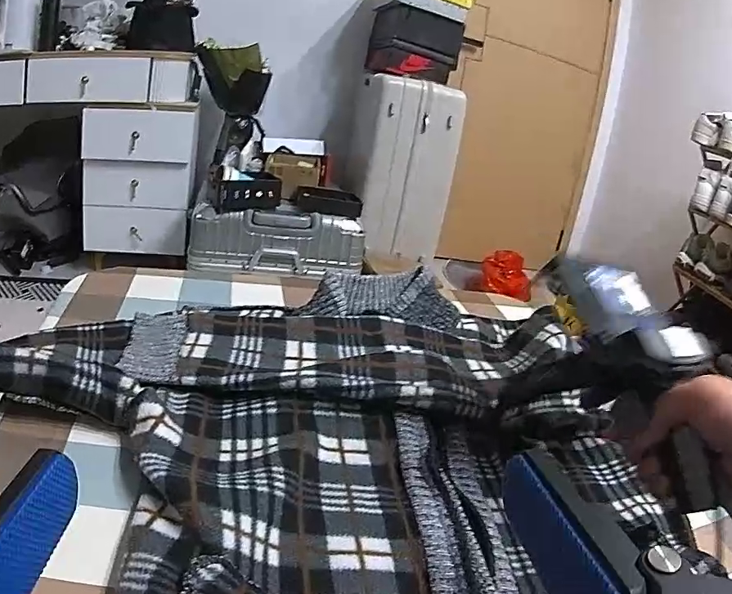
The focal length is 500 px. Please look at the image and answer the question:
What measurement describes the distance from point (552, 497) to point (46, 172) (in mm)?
1752

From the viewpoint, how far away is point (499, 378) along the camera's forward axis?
0.504m

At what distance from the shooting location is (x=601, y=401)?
35.5cm

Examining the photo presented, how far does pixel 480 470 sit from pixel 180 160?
130.2 centimetres

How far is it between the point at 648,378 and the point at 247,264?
1.109 metres

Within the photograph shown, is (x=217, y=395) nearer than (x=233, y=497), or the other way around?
(x=233, y=497)

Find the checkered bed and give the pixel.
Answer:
[60,564]

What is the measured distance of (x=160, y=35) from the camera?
4.051ft

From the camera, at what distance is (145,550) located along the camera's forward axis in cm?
23.6

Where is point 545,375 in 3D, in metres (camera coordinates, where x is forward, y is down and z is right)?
(0.391, 0.063, 0.150)

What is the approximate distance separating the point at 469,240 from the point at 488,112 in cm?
58.0

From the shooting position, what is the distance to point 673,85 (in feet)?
5.507

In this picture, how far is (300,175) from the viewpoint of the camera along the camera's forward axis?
1386 millimetres

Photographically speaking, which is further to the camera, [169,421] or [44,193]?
[44,193]

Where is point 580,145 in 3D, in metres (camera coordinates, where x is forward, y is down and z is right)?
(2.140, -0.710, 1.034)

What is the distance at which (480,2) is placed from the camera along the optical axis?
176.4cm

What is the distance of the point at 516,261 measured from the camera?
195.5 cm

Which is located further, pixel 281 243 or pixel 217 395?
pixel 281 243
